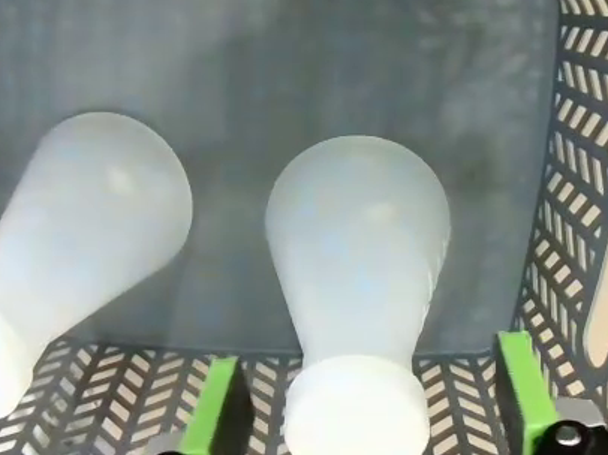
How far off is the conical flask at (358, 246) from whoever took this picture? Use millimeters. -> The conical flask at (358, 246) sits about 187mm away.
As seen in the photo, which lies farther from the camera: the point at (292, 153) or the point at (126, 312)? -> I think the point at (126, 312).
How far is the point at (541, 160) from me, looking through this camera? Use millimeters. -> That's 239mm.
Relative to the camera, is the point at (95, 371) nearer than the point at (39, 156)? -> nope
